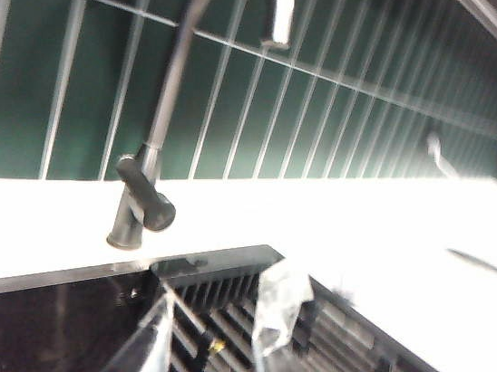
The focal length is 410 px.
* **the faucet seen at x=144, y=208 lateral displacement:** left 11.5 centimetres
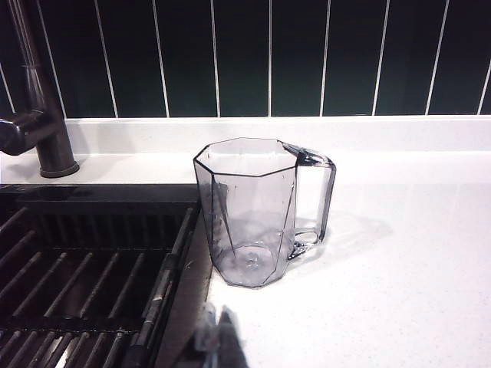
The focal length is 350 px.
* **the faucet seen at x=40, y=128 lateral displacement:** left 25.0 centimetres
